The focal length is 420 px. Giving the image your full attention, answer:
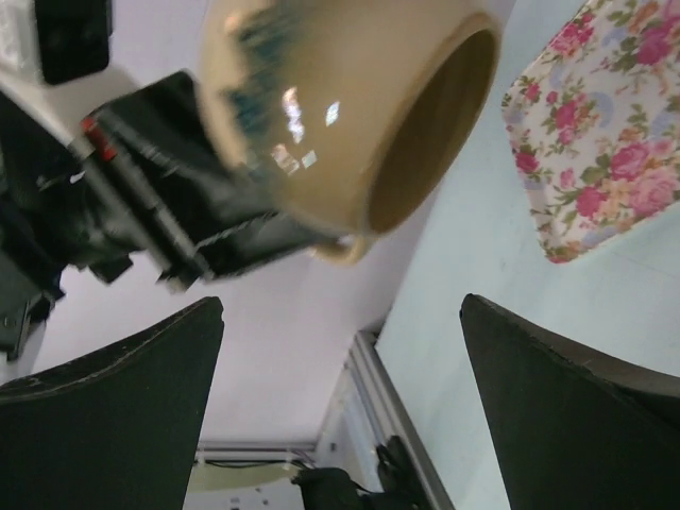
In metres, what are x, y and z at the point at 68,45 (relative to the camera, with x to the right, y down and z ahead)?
(-0.131, -0.101, 0.194)

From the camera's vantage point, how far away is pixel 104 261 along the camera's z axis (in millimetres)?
269

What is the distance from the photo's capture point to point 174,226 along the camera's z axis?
20.7cm

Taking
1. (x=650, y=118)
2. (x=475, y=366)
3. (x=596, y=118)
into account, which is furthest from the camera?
(x=596, y=118)

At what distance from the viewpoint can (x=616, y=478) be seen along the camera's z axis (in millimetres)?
67

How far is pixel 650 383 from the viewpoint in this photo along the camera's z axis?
71 mm

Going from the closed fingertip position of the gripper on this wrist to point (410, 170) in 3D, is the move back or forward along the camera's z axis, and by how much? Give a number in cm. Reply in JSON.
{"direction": "forward", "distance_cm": 2.8}

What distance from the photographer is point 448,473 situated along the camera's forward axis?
443 mm

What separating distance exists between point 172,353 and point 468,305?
3.91 inches

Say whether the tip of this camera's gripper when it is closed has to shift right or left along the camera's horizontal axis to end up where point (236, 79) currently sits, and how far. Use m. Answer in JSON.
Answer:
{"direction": "left", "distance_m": 0.033}

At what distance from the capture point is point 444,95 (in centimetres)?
16.6

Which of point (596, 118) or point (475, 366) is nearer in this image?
point (475, 366)

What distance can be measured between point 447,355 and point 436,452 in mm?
110

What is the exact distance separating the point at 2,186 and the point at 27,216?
2.2 cm

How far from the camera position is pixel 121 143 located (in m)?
0.193

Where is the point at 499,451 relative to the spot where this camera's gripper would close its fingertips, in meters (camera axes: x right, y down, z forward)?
(0.045, 0.038, -0.032)

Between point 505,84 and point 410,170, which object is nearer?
point 410,170

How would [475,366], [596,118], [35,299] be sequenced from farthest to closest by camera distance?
[596,118], [35,299], [475,366]

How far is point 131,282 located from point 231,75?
53.0 centimetres

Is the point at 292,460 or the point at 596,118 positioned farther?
the point at 292,460

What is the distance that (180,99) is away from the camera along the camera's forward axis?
20.9cm

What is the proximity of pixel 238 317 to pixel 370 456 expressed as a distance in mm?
287

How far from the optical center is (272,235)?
0.212m

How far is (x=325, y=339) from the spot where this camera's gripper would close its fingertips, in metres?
0.580

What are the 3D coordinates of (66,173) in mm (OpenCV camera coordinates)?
(-165, -50, 243)

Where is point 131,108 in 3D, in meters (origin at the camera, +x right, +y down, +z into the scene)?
(-0.100, -0.070, 0.193)

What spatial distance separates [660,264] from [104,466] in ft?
1.087
